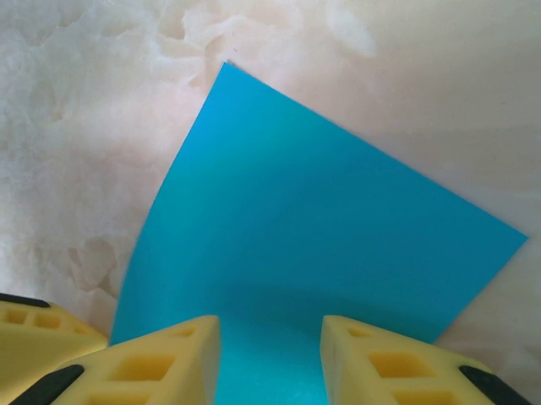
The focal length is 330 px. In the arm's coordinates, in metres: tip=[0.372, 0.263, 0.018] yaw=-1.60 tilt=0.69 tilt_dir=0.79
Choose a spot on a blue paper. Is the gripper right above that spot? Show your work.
Blue paper: at (284, 223)
Where the gripper would land: (284, 323)
Error right in the image ≈ 0.001 m
Error up in the image ≈ 0.030 m
Image right, in the arm's axes = (cos(yaw), sin(yaw)) = (cos(-1.60), sin(-1.60)) = (-0.029, -1.000)
Image up, in the arm's axes = (-sin(yaw), cos(yaw)) = (1.000, -0.029)
Move = error right × image right + error up × image up = 0.001 × (-0.029, -1.000) + 0.030 × (1.000, -0.029) = (0.030, -0.002) m
New position = tip + move = (0.372, 0.263) + (0.030, -0.002) = (0.402, 0.261) m
Distance to move = √(0.030² + (-0.002)²) = 0.030 m
Lined up (within 0.02 m)? 0.030 ≥ 0.02, so no
